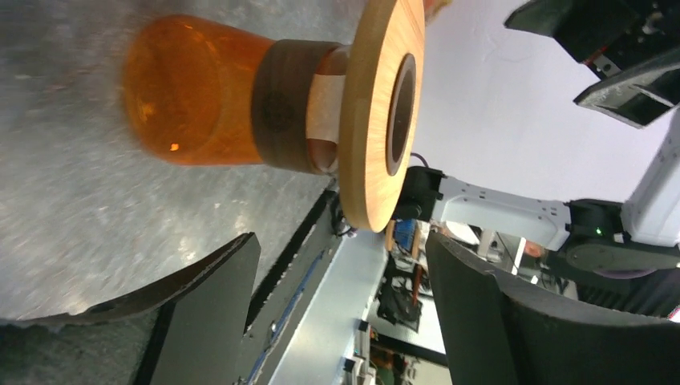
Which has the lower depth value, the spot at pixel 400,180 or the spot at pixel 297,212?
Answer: Going with the spot at pixel 400,180.
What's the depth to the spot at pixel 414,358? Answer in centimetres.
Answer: That's 446.1 centimeters.
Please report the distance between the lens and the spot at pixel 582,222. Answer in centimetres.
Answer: Somewhere near 50.3 centimeters.
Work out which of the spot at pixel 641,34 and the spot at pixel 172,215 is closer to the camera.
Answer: Going with the spot at pixel 172,215.
